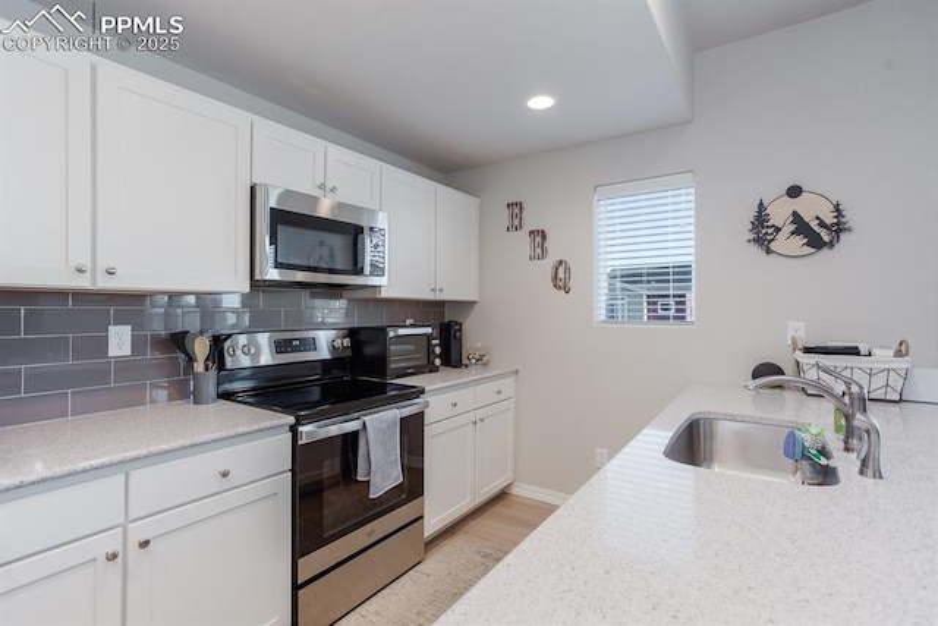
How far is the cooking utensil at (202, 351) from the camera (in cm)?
186.4
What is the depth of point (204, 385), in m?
1.887
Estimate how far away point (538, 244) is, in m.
3.057
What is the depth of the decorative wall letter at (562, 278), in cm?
295.9
